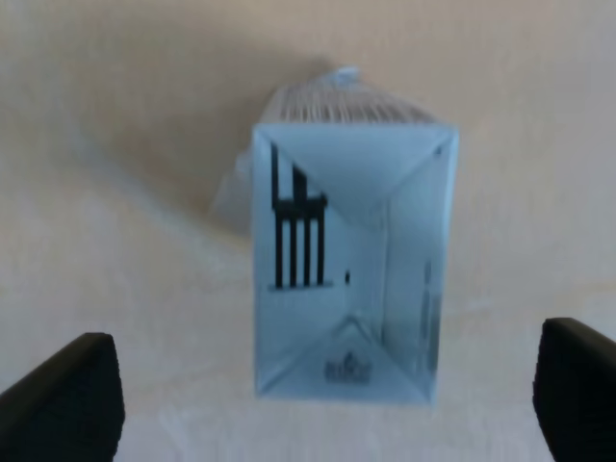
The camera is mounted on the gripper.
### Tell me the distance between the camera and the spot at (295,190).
11.7 cm

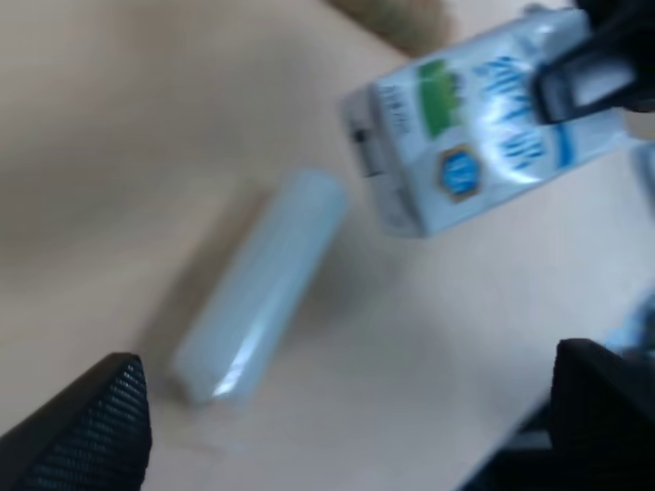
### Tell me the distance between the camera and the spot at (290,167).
45.1 cm

